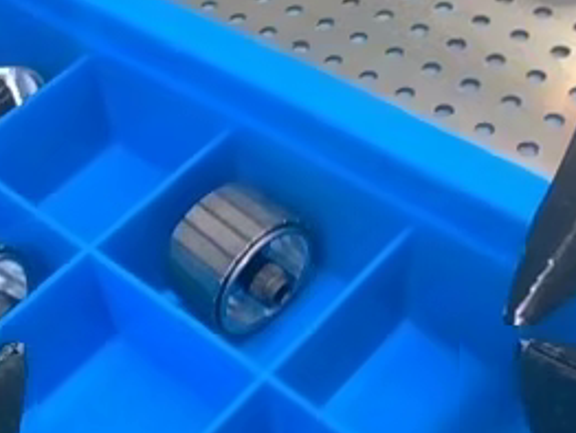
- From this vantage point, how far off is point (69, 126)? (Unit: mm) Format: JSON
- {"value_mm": 257}
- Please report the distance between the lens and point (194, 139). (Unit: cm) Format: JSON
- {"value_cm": 24.0}
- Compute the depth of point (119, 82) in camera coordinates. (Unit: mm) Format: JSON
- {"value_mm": 251}
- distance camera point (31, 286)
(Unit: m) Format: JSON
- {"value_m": 0.222}
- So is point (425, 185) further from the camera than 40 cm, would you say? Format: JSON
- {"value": false}
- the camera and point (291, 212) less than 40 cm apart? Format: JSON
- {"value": true}
